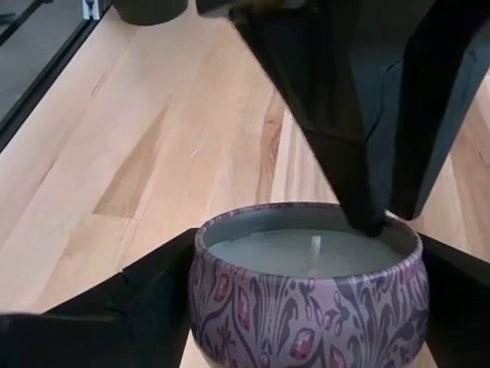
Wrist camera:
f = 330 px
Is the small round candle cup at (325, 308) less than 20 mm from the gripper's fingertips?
No.
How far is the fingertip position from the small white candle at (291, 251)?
roughly 0.011 m
